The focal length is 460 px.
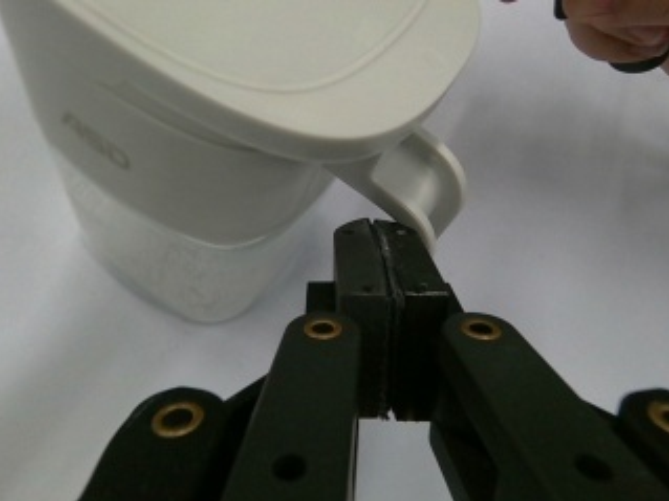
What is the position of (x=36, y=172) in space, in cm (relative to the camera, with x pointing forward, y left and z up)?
(16.8, 11.2, 2.9)

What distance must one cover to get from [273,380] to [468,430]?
0.032 metres

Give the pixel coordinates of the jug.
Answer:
(229, 135)

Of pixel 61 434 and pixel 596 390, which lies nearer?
pixel 61 434

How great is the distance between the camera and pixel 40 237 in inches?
6.24

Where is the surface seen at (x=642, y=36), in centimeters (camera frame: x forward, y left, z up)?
(15.8, -10.6, 7.4)

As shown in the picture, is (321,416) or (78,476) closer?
(321,416)

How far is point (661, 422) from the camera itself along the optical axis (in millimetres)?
58

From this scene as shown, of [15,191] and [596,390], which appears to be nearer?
[15,191]

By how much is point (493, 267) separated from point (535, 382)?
15.8cm

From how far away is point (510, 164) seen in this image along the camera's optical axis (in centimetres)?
24.3

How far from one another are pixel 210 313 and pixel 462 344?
111mm

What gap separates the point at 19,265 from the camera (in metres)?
0.153

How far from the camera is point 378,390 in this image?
0.084m

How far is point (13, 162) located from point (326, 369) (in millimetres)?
164

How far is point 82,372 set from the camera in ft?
0.476

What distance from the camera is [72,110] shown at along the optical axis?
94mm

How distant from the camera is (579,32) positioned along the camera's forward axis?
16.5 cm
